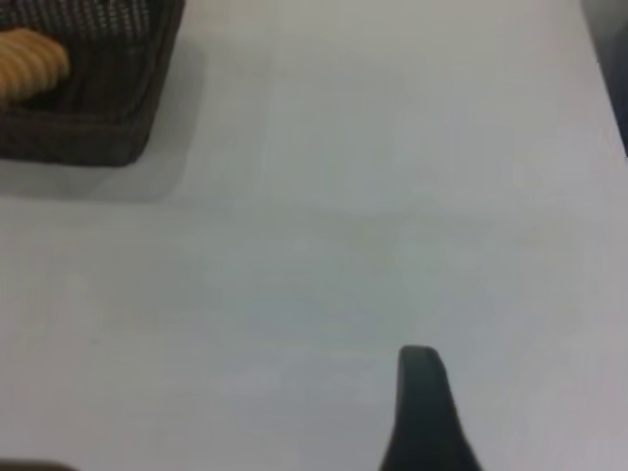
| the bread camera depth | 53 cm. |
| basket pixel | x=98, y=118 |
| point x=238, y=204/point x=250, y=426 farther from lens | Point x=238, y=204. |
